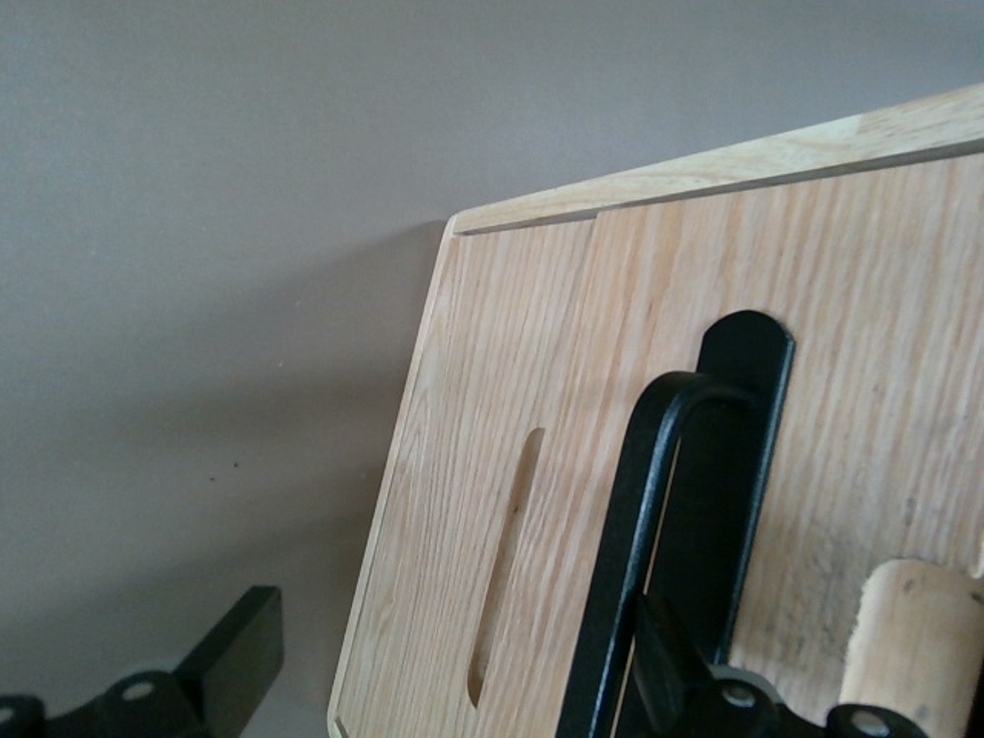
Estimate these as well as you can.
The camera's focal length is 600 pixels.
Q1. does the gripper need to shift left to line up with the top drawer near (861, 354)
A1. No

Q2. How far above or below the gripper's pointing line is the top drawer near (861, 354) in the wrist camera image (meters)?
A2. To bring the jaws onto the top drawer near (861, 354) vertically in the wrist view, the gripper should travel 0.061 m up.

